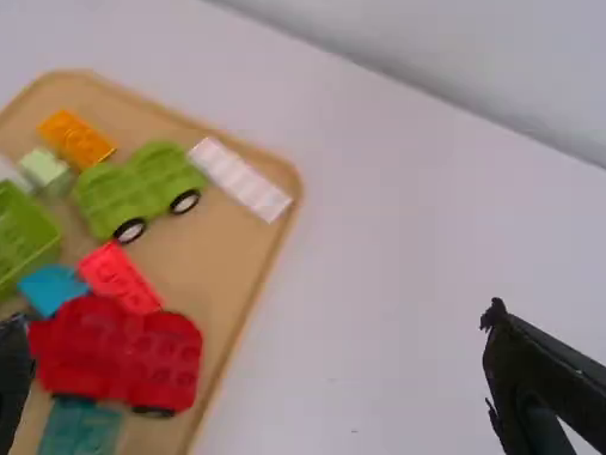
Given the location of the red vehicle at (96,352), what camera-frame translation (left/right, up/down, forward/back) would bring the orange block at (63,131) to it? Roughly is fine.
right 6 cm, down 14 cm, back 10 cm
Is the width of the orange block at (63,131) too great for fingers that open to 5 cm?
no
